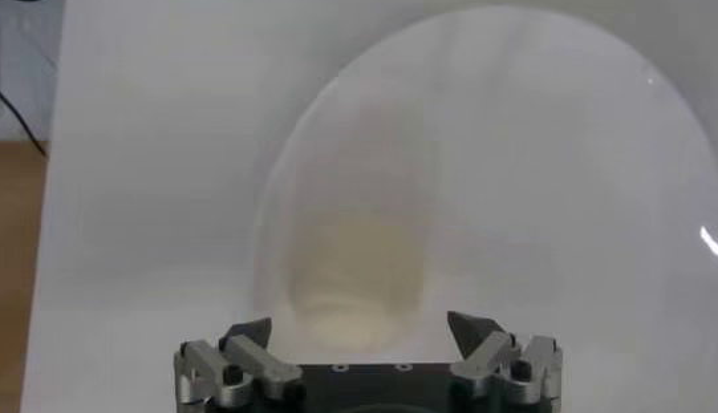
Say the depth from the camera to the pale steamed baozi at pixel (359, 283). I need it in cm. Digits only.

26.0

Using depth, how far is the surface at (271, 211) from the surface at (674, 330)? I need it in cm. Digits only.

29.7

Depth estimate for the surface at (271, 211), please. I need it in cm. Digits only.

24.3

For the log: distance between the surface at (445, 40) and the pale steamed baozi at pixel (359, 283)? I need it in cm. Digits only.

14.8

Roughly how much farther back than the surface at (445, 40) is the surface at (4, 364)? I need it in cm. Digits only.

47.2

